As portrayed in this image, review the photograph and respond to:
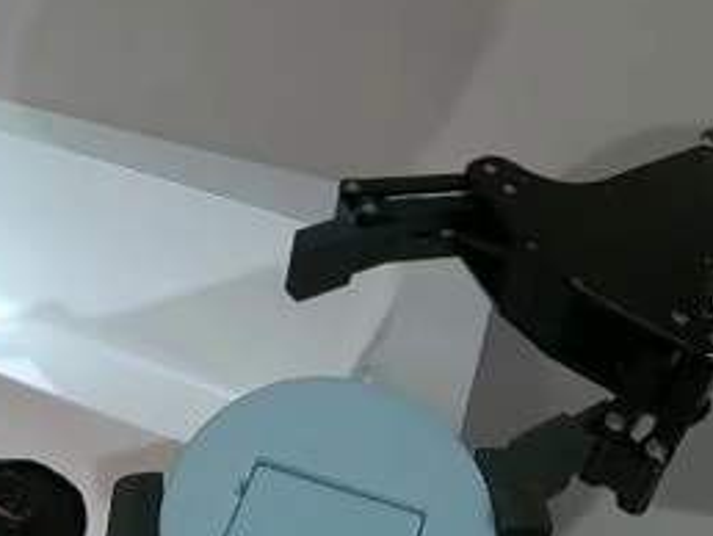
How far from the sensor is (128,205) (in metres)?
0.60

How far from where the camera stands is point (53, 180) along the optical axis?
1.994 ft

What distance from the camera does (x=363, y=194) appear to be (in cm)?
29.4

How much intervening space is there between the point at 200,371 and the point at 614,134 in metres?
0.35

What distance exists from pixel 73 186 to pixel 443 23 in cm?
31.4

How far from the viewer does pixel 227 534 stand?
16.5cm

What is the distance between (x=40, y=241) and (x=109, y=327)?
0.210ft

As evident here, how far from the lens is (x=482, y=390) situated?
92.3 cm

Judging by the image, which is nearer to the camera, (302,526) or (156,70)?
(302,526)

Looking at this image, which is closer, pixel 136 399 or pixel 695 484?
pixel 136 399

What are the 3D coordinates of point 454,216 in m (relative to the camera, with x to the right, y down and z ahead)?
(0.026, -0.015, 0.303)

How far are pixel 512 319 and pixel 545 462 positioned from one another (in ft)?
0.25

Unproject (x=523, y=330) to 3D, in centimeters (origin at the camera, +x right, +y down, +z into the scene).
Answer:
(4.5, 1.6, 30.4)

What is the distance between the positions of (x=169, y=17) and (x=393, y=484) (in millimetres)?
723

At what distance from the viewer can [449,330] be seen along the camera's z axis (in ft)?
2.31

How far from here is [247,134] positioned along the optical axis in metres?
0.86

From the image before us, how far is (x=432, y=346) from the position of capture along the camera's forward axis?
2.243ft

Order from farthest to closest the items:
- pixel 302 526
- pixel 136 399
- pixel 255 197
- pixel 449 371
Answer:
1. pixel 255 197
2. pixel 449 371
3. pixel 136 399
4. pixel 302 526

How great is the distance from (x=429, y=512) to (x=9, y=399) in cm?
29.0

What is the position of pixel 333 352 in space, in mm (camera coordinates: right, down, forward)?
(-14, 44, 597)

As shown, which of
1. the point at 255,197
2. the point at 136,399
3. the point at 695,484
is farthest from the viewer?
the point at 695,484

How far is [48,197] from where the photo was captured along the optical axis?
24.11 inches
